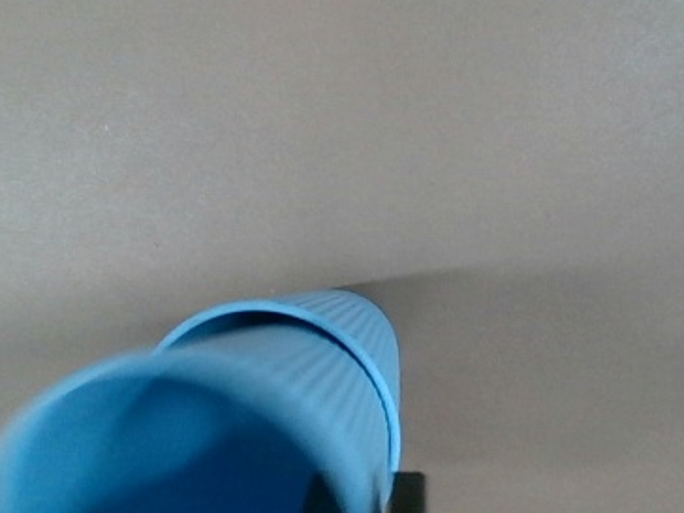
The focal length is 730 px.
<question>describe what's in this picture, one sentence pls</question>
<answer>Two blue ribbed cups, the nearer one at the dark gripper tips and sitting partly inside the other, against a plain greyish-brown surface.</answer>
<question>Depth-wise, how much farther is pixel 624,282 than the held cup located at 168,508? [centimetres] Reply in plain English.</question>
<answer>Close to 9.8 cm.</answer>
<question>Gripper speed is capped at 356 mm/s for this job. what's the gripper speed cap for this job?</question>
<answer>356 mm/s</answer>
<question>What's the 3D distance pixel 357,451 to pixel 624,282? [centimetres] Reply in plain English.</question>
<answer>Around 18.3 cm, point to point.</answer>
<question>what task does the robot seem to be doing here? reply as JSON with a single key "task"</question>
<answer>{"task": "stacking one blue cup inside another"}</answer>
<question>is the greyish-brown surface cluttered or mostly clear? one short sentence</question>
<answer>It's mostly clear.</answer>
